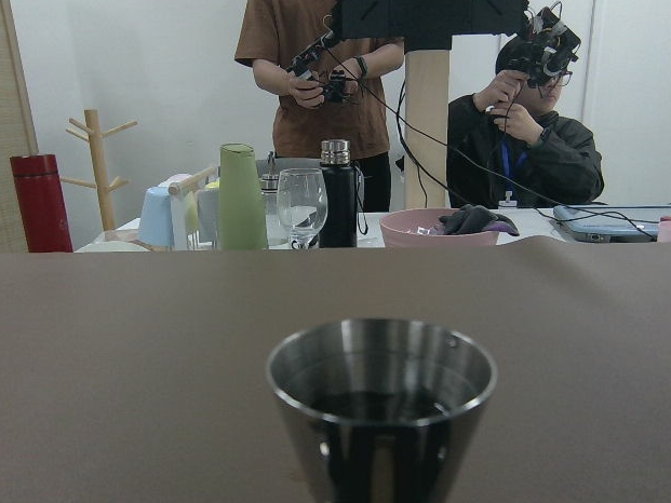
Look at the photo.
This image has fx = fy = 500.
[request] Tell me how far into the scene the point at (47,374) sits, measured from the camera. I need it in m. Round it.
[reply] about 0.37 m
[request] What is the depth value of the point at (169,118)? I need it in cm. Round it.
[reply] about 244 cm
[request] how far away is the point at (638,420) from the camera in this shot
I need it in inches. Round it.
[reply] about 12 in
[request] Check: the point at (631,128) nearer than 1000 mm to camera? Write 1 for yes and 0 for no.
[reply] 0
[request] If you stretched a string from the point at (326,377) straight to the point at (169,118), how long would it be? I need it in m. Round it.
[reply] about 2.48 m
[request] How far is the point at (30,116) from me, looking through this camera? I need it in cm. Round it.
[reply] about 167 cm
